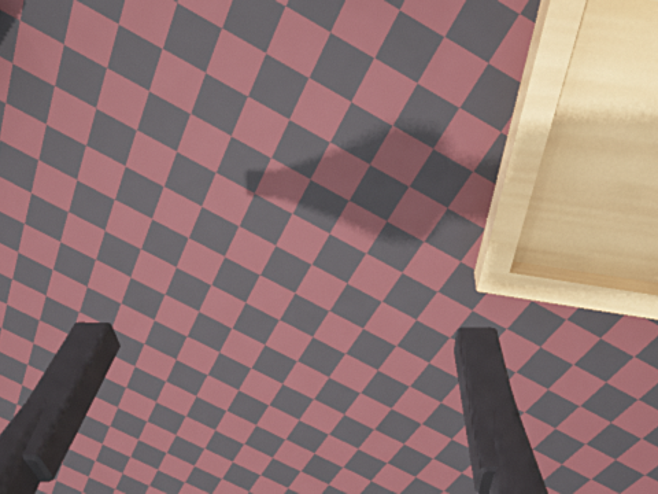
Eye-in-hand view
A straight line from the tray located at [649, 163] to pixel [195, 493] would be two hundred eight millimetres long.
In camera coordinates, the tray located at [649, 163] has a depth of one hundred twenty-eight millimetres.
Between pixel [163, 343] and pixel [95, 460], the more distant from the lens is pixel [95, 460].
The estimated depth of pixel [524, 416] from the camera is one hundred seventy-five millimetres.
From where the picture was taken, pixel [488, 81] is about one hundred twenty-eight millimetres away.
Measured from the camera, the farther of pixel [296, 336] and pixel [139, 469] is pixel [139, 469].
From the lens, pixel [195, 493] is about two hundred twenty-five millimetres away.
